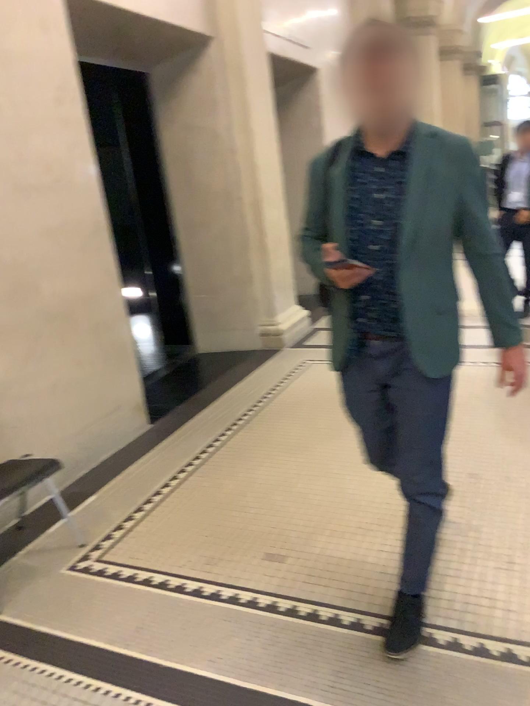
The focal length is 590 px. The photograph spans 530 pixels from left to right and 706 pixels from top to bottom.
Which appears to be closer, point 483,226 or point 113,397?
point 483,226

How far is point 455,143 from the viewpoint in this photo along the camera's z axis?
175cm

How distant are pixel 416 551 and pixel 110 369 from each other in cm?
236

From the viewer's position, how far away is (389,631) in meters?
1.94

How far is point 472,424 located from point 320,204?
1.90 metres

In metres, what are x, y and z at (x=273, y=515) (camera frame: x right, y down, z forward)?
(0.03, 0.77, 2.74)

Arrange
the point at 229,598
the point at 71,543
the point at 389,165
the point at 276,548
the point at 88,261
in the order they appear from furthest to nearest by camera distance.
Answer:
the point at 88,261, the point at 71,543, the point at 276,548, the point at 229,598, the point at 389,165

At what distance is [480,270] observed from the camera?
5.93 ft

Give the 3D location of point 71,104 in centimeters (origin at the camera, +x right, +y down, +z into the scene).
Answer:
(-112, -142, 338)

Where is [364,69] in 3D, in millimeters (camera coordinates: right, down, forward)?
(267, -767, 1596)

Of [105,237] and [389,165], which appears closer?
[389,165]

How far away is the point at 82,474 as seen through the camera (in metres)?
3.43

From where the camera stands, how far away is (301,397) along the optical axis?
4203mm

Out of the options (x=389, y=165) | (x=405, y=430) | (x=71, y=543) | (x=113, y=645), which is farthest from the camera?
(x=71, y=543)

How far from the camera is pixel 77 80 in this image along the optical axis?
342 centimetres

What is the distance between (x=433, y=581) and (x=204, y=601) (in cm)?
86

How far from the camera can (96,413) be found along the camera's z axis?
141 inches

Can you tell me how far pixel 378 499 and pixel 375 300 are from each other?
49.6 inches

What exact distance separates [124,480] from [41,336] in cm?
91

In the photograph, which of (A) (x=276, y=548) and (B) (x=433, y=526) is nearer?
(B) (x=433, y=526)

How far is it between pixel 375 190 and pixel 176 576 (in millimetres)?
1684

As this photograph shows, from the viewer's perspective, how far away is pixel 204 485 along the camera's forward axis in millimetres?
3113

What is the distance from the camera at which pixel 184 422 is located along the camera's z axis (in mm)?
4012
